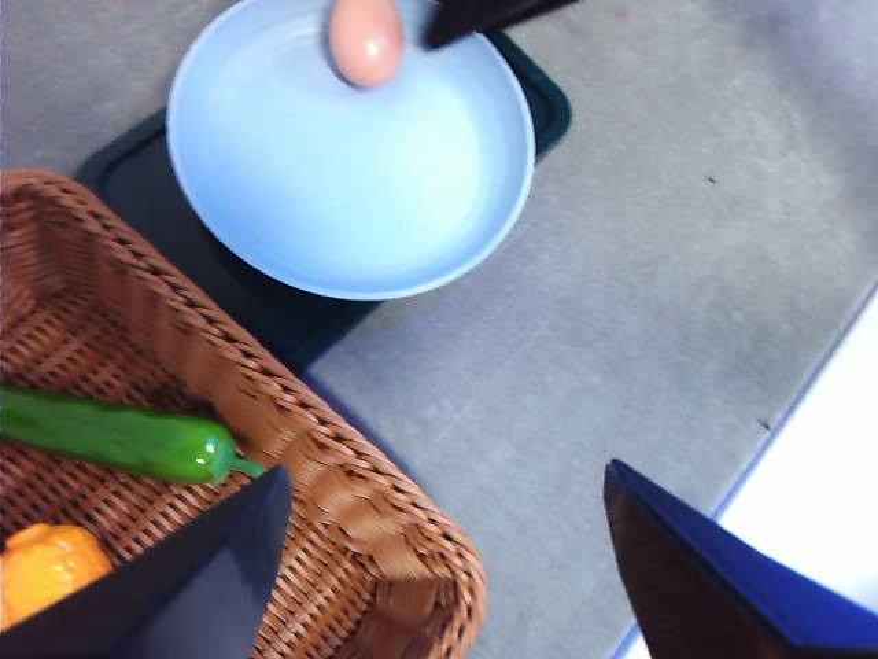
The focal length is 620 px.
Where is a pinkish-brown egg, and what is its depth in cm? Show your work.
Position in the image: (366, 37)
Opposite edges: (331, 43), (402, 43)
Span in pixels = 402 - 331 = 71 px
Real span ~ 4.1 cm
Distance = focal length * real span / span in pixels = 620 * 4.1 / 71 = 35.8 cm
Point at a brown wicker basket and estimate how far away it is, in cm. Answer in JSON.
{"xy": [379, 580], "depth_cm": 31.2}
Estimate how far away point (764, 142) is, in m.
0.44
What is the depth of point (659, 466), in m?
0.36
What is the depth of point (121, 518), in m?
0.30
